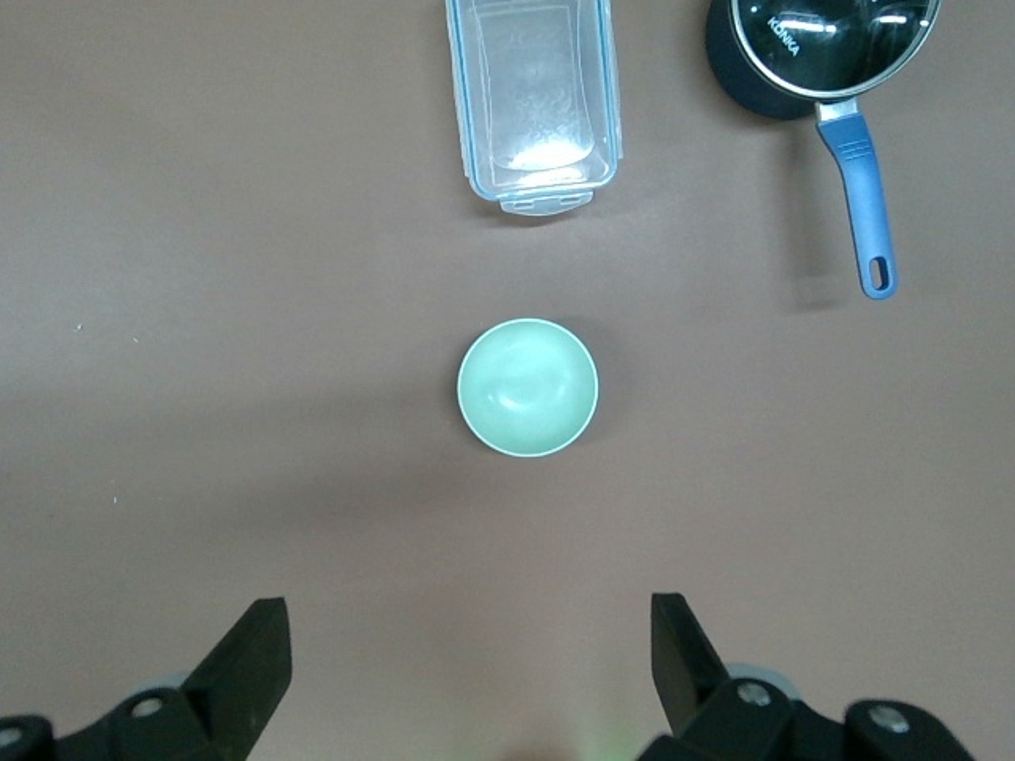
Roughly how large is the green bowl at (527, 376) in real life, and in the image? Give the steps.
True size ≈ 13.8 cm
Edges: (457, 387), (597, 387)
Size in the image = 597 − 457 = 140 px
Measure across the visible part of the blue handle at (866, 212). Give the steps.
True size ≈ 15.9 cm
Edges: (840, 118), (890, 295)
Size in the image = √((890 − 840)² + (295 − 118)²) = 184 px
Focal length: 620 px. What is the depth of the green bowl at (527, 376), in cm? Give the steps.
Depth = focal length × true size ÷ size in the image = 620 × 13.8 ÷ 140 = 61.1 cm
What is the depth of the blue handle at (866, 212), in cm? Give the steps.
Depth = focal length × true size ÷ size in the image = 620 × 15.9 ÷ 184 = 53.6 cm
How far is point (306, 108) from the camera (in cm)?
59.2
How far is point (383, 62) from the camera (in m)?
0.585
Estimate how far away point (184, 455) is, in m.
0.646
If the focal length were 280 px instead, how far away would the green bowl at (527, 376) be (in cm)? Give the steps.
Depth = focal length × true size ÷ size in the image = 280 × 13.8 ÷ 140 = 27.6 cm
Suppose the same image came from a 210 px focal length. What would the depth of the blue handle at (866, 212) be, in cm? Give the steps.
Depth = focal length × true size ÷ size in the image = 210 × 15.9 ÷ 184 = 18.1 cm
